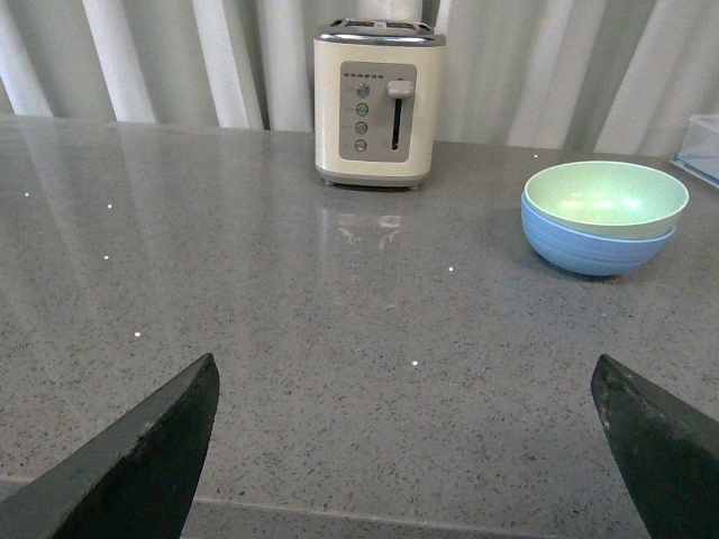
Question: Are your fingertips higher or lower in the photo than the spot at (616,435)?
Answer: Higher

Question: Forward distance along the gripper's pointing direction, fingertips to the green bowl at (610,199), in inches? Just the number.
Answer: 14.1

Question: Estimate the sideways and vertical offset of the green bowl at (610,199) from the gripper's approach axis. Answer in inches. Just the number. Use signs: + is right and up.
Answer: [9.9, -3.6]

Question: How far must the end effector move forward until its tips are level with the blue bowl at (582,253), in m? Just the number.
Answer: 0.266

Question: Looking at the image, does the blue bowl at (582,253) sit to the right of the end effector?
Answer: Yep

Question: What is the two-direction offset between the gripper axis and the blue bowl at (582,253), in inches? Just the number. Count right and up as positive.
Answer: [7.3, -4.2]

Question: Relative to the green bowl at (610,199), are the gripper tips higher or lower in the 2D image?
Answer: Lower

